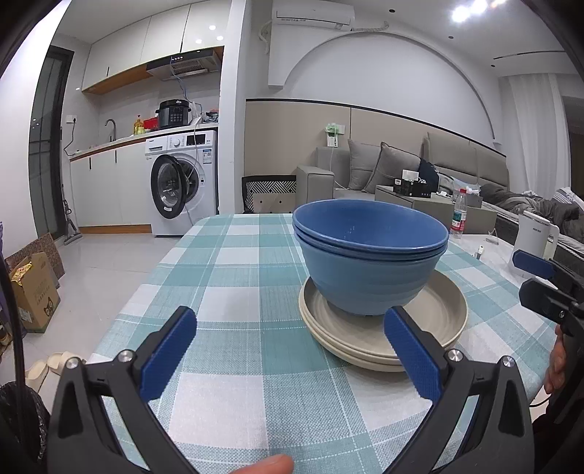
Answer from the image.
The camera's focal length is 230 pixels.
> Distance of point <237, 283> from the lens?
Roughly 317 millimetres.
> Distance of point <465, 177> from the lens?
Roughly 2031 millimetres.
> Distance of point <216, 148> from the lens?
Roughly 1530 millimetres.
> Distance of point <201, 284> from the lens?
Roughly 307 millimetres.
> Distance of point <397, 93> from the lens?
Roughly 1861 millimetres.
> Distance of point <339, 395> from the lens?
Roughly 152 millimetres.
